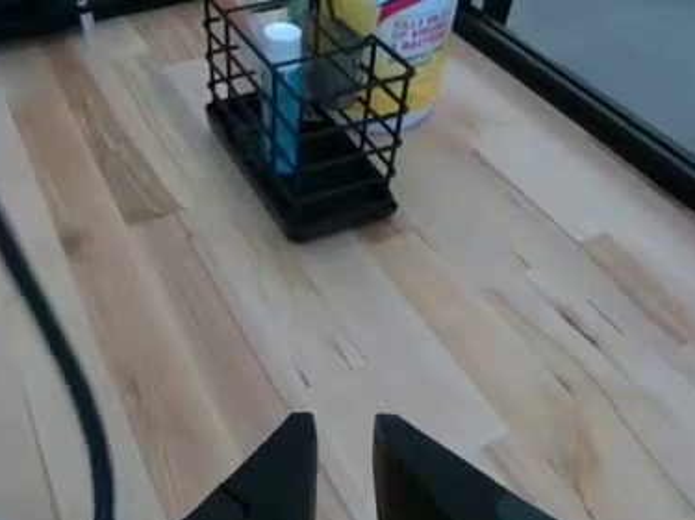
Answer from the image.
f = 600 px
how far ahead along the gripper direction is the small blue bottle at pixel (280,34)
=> 28.6 cm
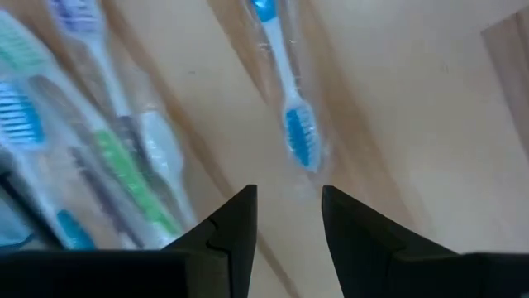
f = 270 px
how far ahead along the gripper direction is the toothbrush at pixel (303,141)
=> 2.0 cm
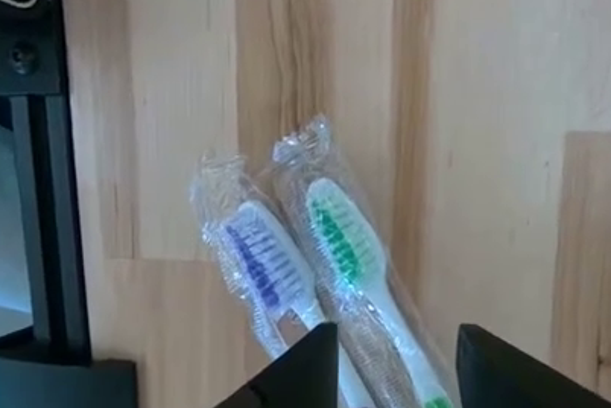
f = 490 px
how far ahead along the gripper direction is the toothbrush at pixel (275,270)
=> 2.9 cm
